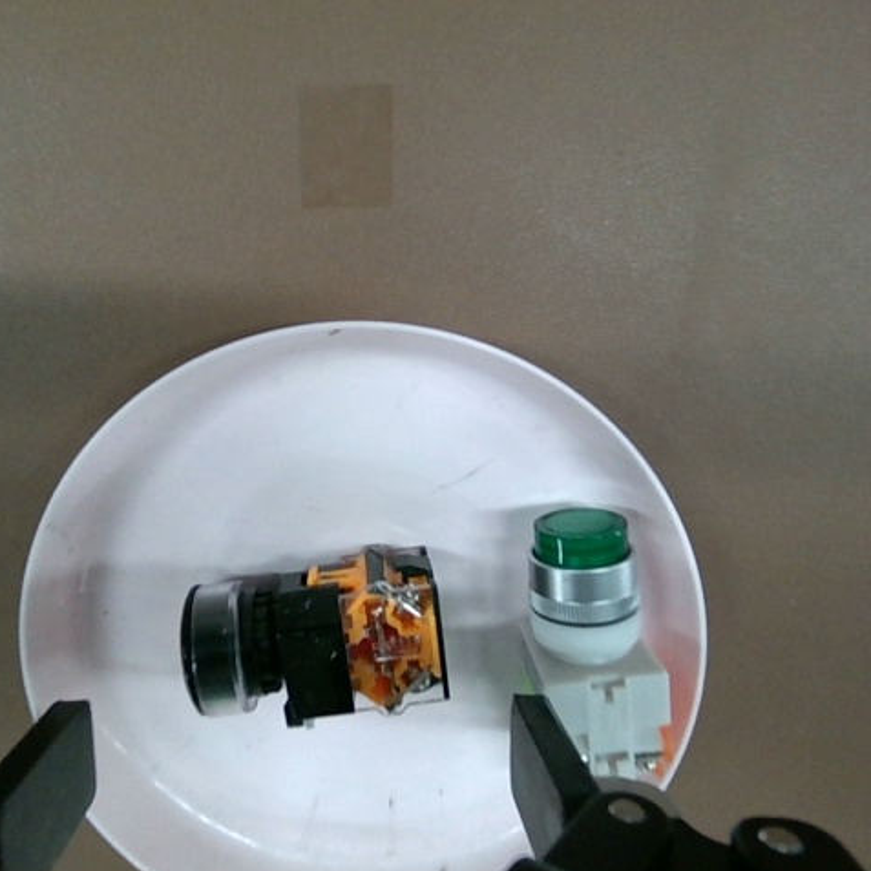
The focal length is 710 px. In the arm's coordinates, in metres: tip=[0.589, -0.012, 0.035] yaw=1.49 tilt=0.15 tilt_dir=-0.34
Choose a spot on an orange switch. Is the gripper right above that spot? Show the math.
Orange switch: pixel (329, 650)
Going straight down, the gripper lands at: (312, 678)
Offset right in the picture ≈ 0.004 m
Offset up in the picture ≈ 0.007 m
Picture right, in the arm's axes = (cos(yaw), sin(yaw)) = (cos(1.49), sin(1.49)) = (0.081, 0.997)
Picture up, in the arm's axes = (-sin(yaw), cos(yaw)) = (-0.997, 0.081)
Move = offset right * picture right + offset up * picture up = 0.004 * (0.081, 0.997) + 0.007 * (-0.997, 0.081) = (-0.007, 0.005) m
Target = tip + move = (0.589, -0.012) + (-0.007, 0.005) = (0.582, -0.007) m
Length of the move = sqrt((-0.007)^2 + 0.005^2) = 0.009 m
Lined up (within 0.02 m)? 0.009 < 0.02, so yes
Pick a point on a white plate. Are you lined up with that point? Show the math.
White plate: pixel (220, 439)
Going straight down, the gripper lands at: (312, 678)
Offset right in the picture ≈ -0.027 m
Offset up in the picture ≈ 0.056 m
Picture right, in the arm's axes = (cos(yaw), sin(yaw)) = (cos(1.49), sin(1.49)) = (0.081, 0.997)
Picture up, in the arm's axes = (-sin(yaw), cos(yaw)) = (-0.997, 0.081)
Move = offset right * picture right + offset up * picture up = -0.027 * (0.081, 0.997) + 0.056 * (-0.997, 0.081) = (-0.058, -0.022) m
Target = tip + move = (0.589, -0.012) + (-0.058, -0.022) = (0.531, -0.034) m
Length of the move = sqrt((-0.058)^2 + (-0.022)^2) = 0.062 m
Lined up (within 0.02 m)? 0.062 >= 0.02, so no
